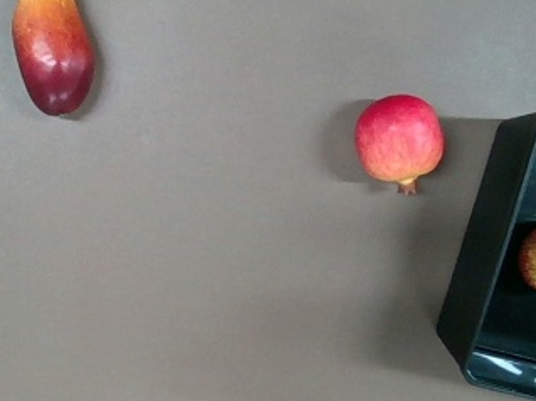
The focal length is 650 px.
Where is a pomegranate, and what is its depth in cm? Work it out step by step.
Pixel: (397, 133)
Edge pixels: (360, 117), (439, 162)
Size in pixels = sqrt((439 - 360)^2 + (162 - 117)^2) = 91 px
Real size ≈ 7.8 cm
Depth = focal length * real size / size in pixels = 650 * 7.8 / 91 = 55.7 cm
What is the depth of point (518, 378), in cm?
63.8
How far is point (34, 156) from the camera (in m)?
0.63
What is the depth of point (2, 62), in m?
0.62
